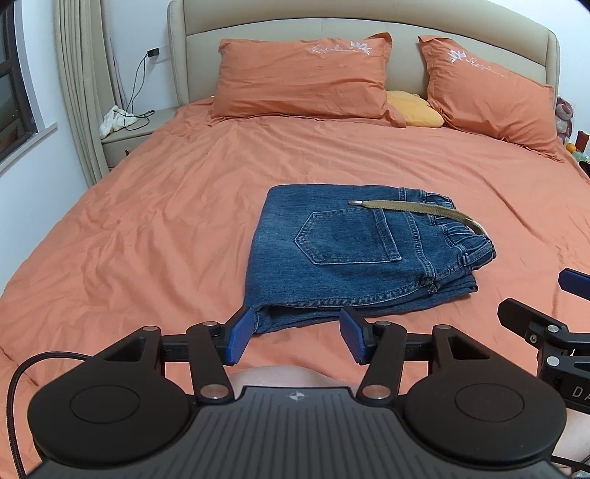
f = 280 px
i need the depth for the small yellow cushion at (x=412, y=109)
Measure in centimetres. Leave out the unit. 80.8
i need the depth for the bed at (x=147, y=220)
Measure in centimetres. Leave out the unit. 51.3
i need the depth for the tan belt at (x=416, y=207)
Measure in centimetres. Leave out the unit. 37.3
